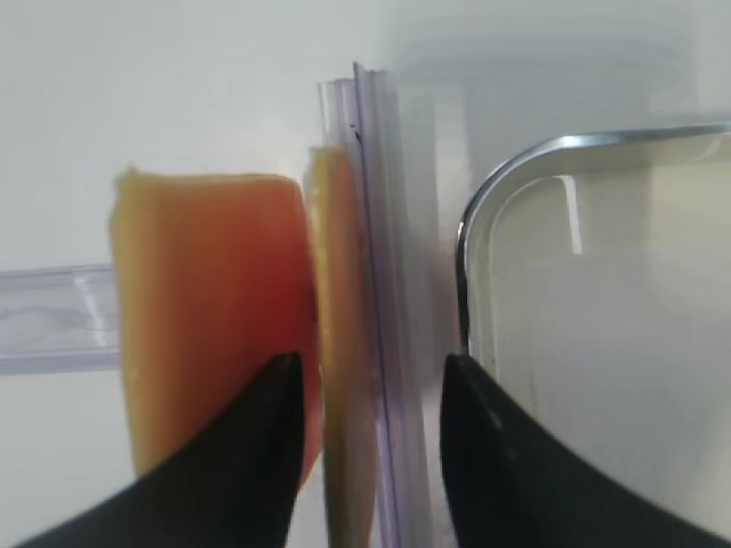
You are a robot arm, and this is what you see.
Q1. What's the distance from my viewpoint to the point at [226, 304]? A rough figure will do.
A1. approximately 10cm

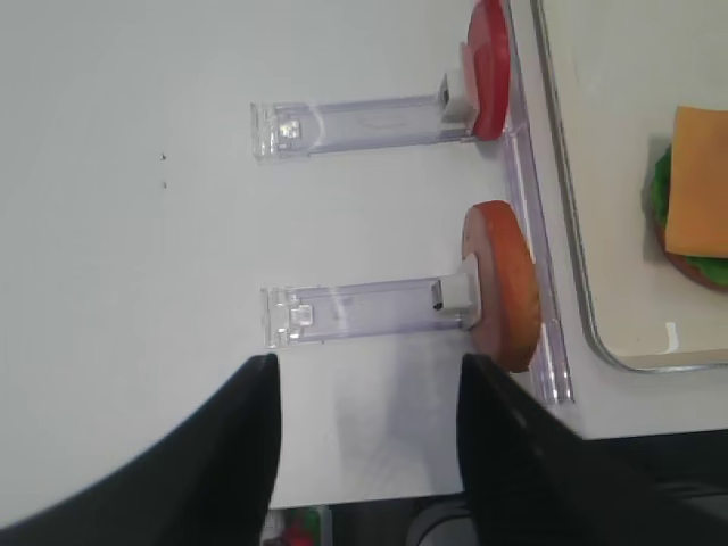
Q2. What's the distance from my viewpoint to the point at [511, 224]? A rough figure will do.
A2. approximately 27cm

